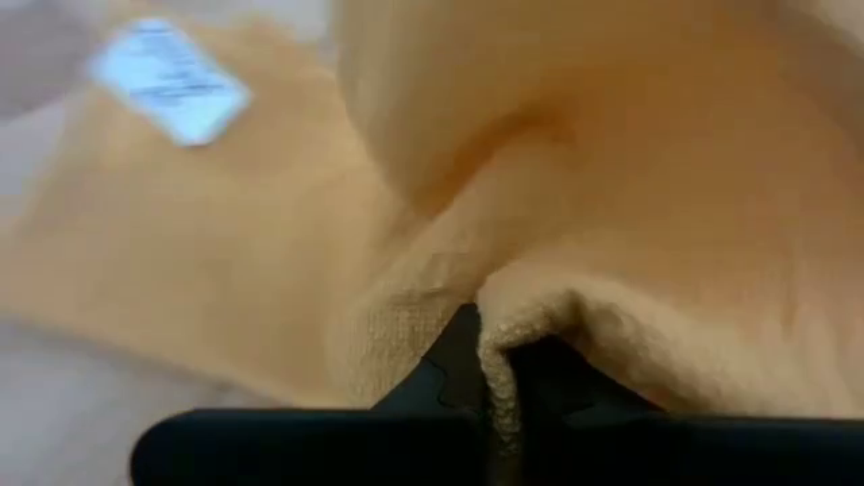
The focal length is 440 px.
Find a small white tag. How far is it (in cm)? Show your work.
Position in the image: (164, 76)
Opposite edges: (119, 37), (224, 128)
Span in the image = √((224 − 119)² + (128 − 37)²) = 139 px
Real span ≈ 6.8 cm
Distance from the camera = focal length × real span / span in the image = 440 × 6.8 / 139 = 21.5 cm
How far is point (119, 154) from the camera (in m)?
0.193
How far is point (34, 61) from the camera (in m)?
0.192
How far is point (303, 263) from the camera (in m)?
0.184
